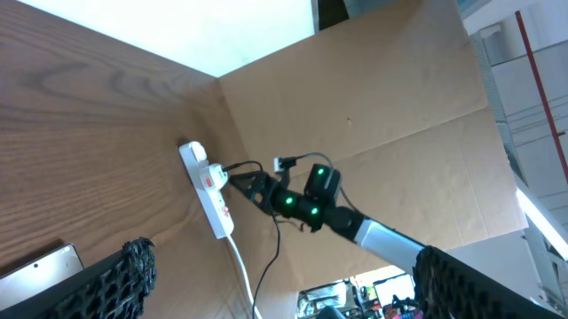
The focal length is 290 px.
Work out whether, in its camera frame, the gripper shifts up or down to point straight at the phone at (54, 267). Down
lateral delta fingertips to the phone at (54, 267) 21.4 cm left
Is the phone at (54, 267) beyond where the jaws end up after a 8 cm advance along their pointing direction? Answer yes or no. Yes
